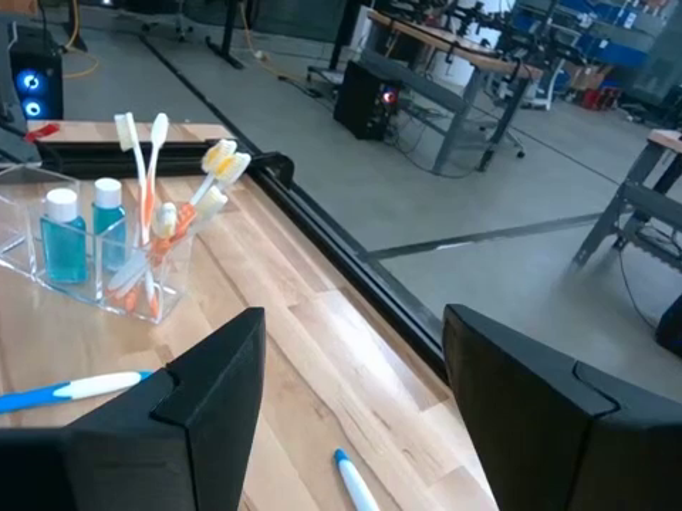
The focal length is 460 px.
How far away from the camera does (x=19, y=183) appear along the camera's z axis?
19.50 inches

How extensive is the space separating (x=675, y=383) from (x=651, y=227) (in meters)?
1.134

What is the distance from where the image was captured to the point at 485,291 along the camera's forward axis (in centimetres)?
231.2

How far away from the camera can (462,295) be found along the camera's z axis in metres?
2.214

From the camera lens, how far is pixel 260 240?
1.885ft

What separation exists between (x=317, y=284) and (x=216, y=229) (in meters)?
0.147

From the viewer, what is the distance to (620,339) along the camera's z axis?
228.7cm

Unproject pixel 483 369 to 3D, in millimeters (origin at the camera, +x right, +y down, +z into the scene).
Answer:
(28, 22, 92)

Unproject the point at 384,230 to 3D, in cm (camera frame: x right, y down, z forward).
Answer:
(22.9, -13.5, 251.1)

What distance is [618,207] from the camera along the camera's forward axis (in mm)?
2663

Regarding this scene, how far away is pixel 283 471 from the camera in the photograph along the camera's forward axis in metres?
0.337

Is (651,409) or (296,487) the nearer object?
(651,409)

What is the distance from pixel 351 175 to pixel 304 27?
3302 mm

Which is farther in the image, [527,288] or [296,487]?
[527,288]

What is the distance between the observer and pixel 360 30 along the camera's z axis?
4797 mm

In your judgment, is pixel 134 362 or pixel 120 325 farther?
pixel 120 325

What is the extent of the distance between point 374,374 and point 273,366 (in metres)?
0.098

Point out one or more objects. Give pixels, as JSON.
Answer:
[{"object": "clear holder", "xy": [81, 234]}]
